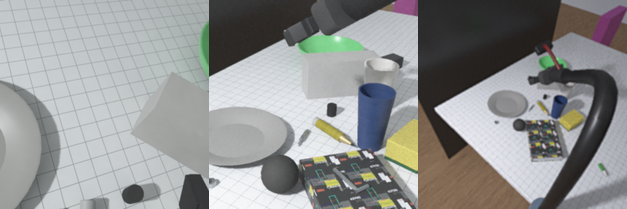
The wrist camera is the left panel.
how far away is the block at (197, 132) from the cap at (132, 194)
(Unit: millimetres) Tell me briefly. The block at (197, 132) lies at a distance from the cap at (132, 194) of about 104 millimetres.
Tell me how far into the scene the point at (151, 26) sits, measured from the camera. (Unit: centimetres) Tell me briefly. The point at (151, 26) is at a depth of 46.0 centimetres.
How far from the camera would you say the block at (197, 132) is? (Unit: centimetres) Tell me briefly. From the viewpoint of this photo, the block at (197, 132) is 28.3 centimetres away.
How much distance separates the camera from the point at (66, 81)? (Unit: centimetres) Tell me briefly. The camera is separated from the point at (66, 81) by 37.5 centimetres.
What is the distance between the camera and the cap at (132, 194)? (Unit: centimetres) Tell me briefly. The camera sees the cap at (132, 194) at a depth of 30.4 centimetres.
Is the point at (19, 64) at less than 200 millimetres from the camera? No.
